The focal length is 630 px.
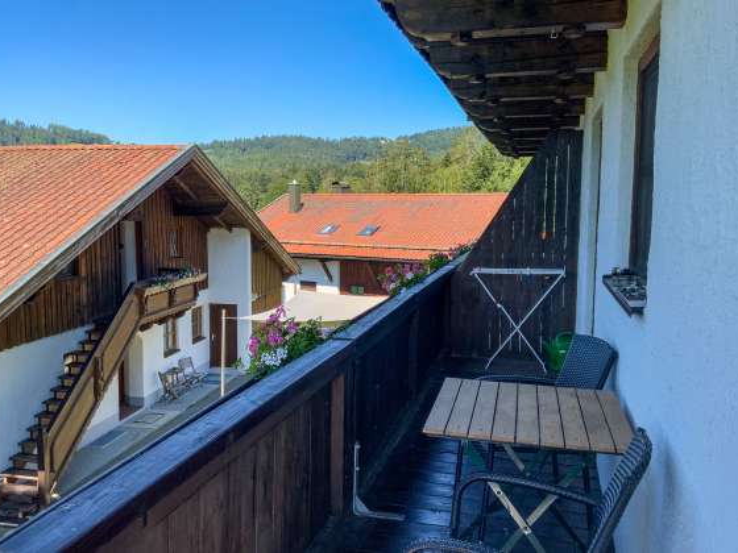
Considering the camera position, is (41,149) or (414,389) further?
(41,149)

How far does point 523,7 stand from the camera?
2.69 m

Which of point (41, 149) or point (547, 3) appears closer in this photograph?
point (547, 3)

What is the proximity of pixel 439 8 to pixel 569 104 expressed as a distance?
2.61 metres

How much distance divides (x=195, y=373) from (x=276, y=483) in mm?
14461

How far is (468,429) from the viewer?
2.29m

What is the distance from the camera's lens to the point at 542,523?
2.82m

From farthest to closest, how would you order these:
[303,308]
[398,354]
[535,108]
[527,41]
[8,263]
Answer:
[303,308]
[8,263]
[535,108]
[398,354]
[527,41]

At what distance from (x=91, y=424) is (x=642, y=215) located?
461 inches

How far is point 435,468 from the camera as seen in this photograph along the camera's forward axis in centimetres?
345

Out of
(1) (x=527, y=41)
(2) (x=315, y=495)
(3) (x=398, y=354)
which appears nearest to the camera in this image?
(2) (x=315, y=495)

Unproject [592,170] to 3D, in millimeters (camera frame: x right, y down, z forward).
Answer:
(1712, -813, 4816)

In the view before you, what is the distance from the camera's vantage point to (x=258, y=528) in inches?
77.4

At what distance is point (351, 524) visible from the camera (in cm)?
277

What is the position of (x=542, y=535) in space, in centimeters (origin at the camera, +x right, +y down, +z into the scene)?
(75, 112, 271)

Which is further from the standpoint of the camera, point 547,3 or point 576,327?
point 576,327

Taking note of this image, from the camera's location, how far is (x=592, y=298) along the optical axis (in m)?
4.66

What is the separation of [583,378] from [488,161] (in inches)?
1585

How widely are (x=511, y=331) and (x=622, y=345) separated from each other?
3301 mm

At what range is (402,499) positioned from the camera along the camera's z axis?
121 inches

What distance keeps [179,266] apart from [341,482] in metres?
13.3

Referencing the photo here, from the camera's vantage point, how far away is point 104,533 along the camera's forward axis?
3.48 feet

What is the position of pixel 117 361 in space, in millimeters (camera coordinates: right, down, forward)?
(-4711, 1595, 11771)
